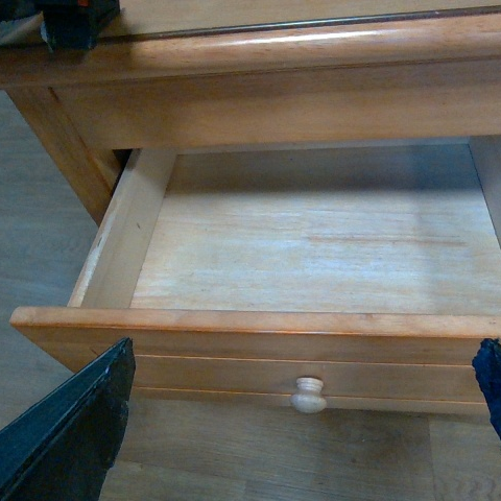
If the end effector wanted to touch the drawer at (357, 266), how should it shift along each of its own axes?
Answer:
The gripper should go 7.7 centimetres right, 12.8 centimetres down and 24.7 centimetres forward.
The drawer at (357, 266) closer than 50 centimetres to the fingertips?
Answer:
Yes
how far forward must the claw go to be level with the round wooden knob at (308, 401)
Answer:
11.0 centimetres.
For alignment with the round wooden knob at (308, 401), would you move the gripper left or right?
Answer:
Right, judging by the image.
